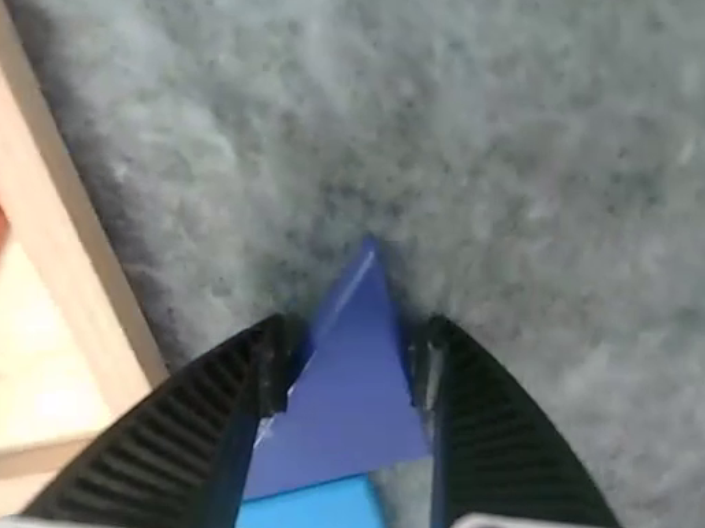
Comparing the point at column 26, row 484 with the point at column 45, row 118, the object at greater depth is the point at column 26, row 484.
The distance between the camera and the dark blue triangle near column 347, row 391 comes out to 12.0 centimeters.
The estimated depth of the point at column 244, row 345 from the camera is 11.1 centimeters.
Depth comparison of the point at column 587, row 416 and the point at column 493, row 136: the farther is the point at column 587, row 416.
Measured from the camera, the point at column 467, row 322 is 11.8 centimeters away.
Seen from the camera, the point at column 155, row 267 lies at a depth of 11.2 centimeters.
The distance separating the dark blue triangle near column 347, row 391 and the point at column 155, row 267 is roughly 4.3 centimeters.
